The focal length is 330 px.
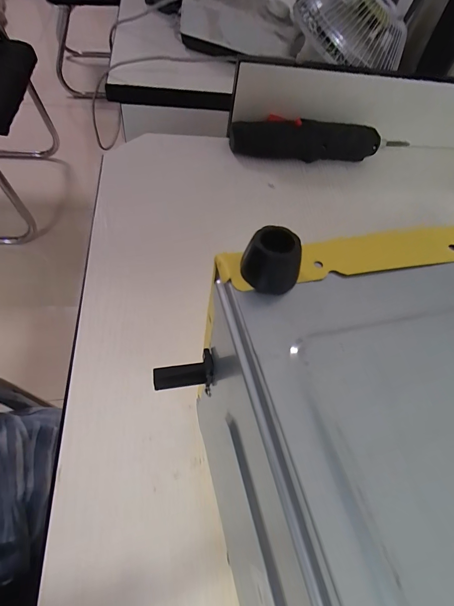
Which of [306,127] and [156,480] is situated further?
[306,127]

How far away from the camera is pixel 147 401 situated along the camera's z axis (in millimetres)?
240

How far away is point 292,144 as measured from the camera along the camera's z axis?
41.6 cm

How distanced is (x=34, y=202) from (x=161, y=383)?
1.539 meters

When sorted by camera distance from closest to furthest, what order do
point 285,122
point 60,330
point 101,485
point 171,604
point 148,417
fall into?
point 171,604 → point 101,485 → point 148,417 → point 285,122 → point 60,330

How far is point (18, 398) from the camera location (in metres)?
0.429

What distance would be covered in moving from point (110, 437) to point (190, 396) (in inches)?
2.36

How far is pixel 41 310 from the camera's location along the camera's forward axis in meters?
1.382

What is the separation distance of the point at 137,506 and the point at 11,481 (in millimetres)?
217

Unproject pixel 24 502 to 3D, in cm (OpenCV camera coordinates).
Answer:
(-20.1, 19.8, 32.5)

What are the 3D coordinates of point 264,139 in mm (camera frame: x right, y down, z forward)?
(48, -208, 419)

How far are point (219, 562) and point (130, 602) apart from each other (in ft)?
0.167

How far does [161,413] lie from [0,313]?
1.426 meters

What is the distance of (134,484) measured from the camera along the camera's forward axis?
21.0 centimetres

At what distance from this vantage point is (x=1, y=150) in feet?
5.019

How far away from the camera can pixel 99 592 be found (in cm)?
17.9

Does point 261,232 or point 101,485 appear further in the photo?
point 101,485

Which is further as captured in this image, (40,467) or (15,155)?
(15,155)

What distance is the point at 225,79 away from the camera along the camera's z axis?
0.494 m

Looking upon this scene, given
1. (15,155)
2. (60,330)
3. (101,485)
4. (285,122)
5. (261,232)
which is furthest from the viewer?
(15,155)

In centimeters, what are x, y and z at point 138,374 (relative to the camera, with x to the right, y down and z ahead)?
(-6.8, 5.4, 25.1)

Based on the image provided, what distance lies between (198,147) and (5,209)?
1240 millimetres

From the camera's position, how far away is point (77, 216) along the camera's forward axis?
4.653 feet
